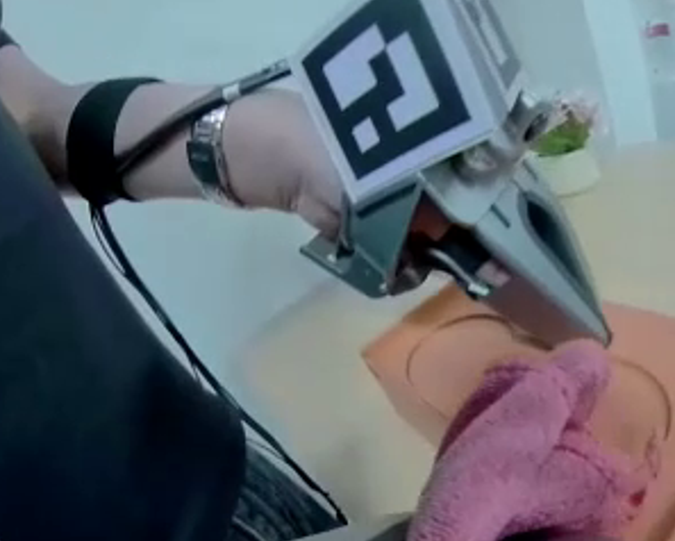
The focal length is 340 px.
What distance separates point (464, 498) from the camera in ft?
0.203

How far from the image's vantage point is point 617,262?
12.14 inches

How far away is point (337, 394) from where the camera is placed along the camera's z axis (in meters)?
0.384

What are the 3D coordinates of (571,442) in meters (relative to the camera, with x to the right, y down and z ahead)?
(0.057, 0.043, 0.065)

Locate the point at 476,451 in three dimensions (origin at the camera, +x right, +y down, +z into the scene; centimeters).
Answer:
(3.1, 4.3, 6.9)

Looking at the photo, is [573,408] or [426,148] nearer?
[573,408]

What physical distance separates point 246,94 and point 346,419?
288mm

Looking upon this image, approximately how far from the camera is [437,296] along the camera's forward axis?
0.292m

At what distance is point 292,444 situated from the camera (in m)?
0.350

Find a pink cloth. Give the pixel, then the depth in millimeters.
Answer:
(510, 473), 62 millimeters

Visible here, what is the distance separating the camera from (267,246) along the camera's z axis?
2.612ft

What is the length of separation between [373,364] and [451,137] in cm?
19.0

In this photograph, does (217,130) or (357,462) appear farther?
(357,462)

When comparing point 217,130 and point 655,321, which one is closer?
point 655,321

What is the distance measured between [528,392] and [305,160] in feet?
0.507

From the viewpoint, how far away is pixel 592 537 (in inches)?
2.02

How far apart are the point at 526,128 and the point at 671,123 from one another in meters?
1.877

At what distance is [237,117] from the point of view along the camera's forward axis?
20.0 centimetres
